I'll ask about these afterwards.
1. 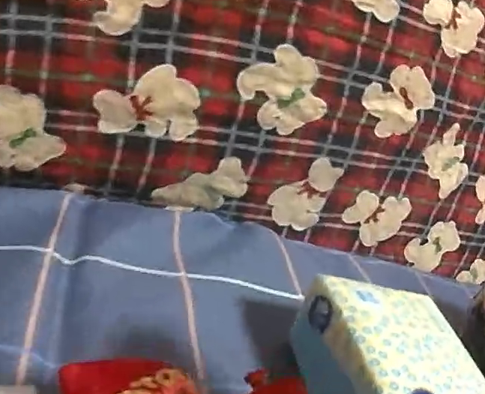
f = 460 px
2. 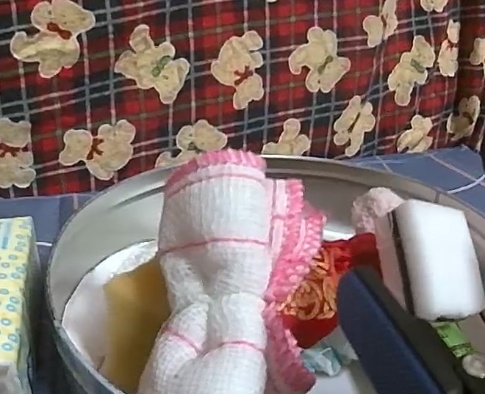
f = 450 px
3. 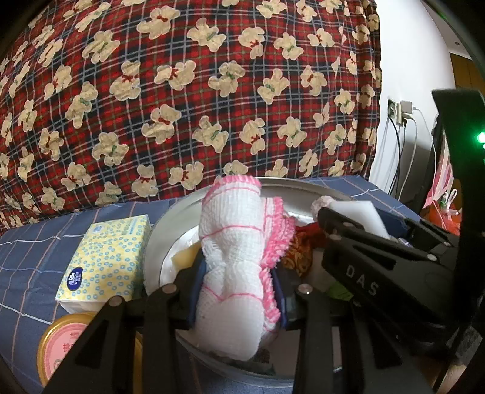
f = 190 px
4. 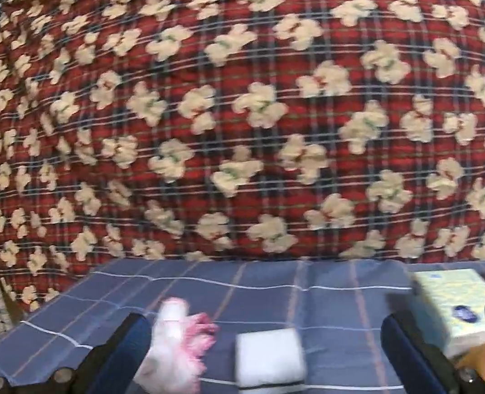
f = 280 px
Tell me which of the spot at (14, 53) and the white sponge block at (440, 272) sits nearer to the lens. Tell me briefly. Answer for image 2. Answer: It's the white sponge block at (440, 272).
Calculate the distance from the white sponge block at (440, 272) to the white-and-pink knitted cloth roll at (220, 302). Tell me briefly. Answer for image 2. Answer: About 11.5 centimetres.
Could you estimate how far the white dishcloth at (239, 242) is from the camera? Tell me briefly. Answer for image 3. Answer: 9.1 centimetres.
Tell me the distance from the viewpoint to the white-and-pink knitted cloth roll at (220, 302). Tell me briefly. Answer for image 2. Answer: 14.2 centimetres from the camera.
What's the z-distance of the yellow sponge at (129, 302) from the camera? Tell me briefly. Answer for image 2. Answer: I'd estimate 18.0 centimetres.
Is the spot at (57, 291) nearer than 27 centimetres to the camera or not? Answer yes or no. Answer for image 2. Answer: Yes
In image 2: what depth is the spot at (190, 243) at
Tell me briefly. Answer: Close to 15.2 centimetres.
